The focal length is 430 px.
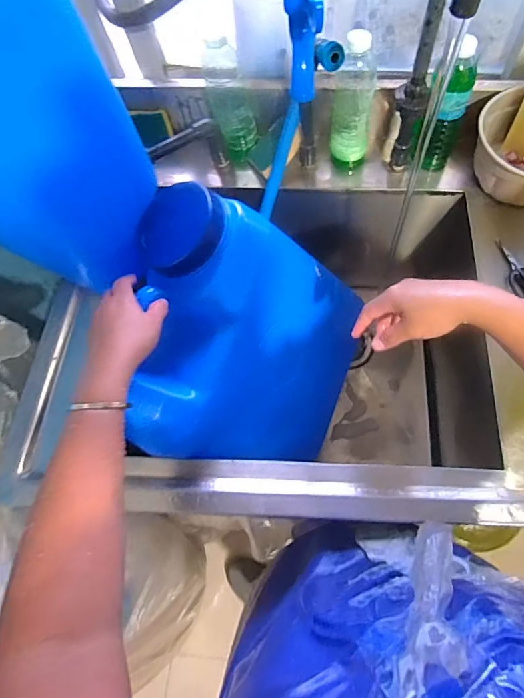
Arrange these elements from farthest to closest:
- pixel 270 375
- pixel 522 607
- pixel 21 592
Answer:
pixel 270 375
pixel 21 592
pixel 522 607

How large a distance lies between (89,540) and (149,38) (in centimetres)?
76.7

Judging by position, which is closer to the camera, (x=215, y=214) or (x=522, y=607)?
(x=522, y=607)

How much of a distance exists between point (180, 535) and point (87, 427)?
0.578 m

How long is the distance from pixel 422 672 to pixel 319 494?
325 millimetres

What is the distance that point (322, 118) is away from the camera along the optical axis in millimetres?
663

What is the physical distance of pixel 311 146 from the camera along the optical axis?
25.85 inches

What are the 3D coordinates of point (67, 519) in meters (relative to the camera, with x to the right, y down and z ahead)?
(-0.142, 0.123, 0.372)

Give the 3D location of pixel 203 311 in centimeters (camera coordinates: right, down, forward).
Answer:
(-6.6, -5.3, 53.7)

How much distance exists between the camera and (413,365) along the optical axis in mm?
916

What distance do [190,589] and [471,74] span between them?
107.7cm

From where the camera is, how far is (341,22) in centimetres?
63.5

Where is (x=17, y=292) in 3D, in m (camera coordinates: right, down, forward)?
(-0.442, -0.119, 0.855)

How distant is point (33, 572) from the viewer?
35.0 cm

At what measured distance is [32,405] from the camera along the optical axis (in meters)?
0.626

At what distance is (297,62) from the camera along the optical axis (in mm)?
307

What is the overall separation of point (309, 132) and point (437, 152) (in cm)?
21.3

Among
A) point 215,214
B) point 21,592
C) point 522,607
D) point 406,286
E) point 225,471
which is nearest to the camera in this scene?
point 522,607

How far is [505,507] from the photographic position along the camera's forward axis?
0.498 meters

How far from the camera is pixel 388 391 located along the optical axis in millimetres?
920

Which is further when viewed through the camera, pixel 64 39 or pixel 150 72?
pixel 150 72

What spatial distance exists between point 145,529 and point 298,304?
473mm

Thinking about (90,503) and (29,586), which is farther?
(90,503)
